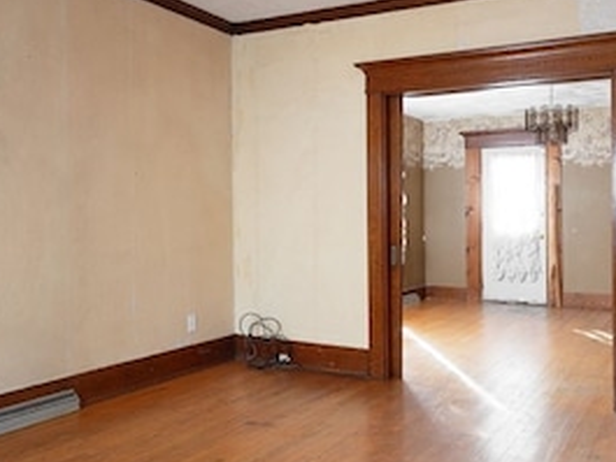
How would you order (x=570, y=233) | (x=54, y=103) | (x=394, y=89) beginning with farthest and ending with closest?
(x=570, y=233)
(x=394, y=89)
(x=54, y=103)

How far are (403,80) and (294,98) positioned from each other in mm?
931

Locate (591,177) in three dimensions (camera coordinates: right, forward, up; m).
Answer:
(3.78, 9.00, 0.72)

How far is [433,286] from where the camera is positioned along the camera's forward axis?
33.0 feet

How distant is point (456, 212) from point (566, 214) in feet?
4.99

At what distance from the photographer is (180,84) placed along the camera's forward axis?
5002mm

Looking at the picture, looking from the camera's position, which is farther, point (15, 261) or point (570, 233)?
point (570, 233)

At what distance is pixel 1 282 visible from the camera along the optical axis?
3680 mm

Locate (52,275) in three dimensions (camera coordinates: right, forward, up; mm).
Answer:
(-1527, 3994, -262)

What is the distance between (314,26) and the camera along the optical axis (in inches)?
206

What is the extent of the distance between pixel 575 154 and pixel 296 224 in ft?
17.6

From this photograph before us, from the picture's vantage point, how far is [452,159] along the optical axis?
9989 mm

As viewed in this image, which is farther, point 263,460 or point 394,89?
point 394,89

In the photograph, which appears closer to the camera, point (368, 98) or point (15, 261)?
point (15, 261)

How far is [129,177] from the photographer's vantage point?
14.9 ft

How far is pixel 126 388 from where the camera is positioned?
449cm

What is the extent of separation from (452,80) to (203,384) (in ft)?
9.05

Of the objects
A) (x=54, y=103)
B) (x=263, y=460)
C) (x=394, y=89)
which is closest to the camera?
(x=263, y=460)

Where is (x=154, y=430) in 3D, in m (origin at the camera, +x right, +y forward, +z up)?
(-0.85, 3.74, -1.11)

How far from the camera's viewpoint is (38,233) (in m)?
3.91

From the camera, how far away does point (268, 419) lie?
13.1ft

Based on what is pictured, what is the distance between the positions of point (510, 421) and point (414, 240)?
20.1 feet

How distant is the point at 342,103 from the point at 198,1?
51.5 inches
